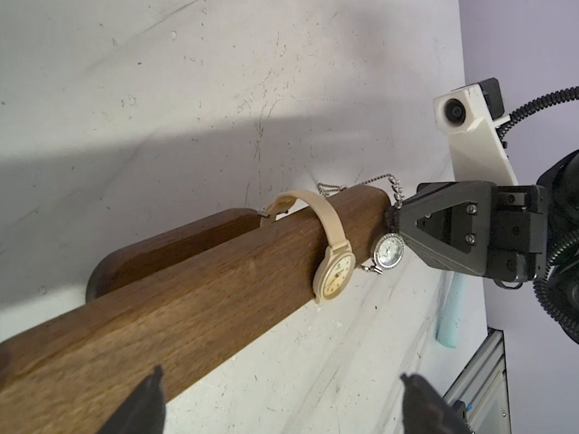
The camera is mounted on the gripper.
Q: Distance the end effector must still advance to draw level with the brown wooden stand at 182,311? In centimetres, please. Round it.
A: ~5 centimetres.
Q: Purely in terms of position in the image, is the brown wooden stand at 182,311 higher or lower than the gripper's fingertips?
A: In the image, the brown wooden stand at 182,311 appears higher than the gripper's fingertips.
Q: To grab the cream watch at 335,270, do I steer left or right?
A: Right.
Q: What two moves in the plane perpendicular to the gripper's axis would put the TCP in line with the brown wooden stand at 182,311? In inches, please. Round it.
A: 2 inches to the left; 1 inch down.
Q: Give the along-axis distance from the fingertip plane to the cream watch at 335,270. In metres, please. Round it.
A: ~0.11 metres.
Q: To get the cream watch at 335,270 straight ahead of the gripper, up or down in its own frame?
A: It's down.
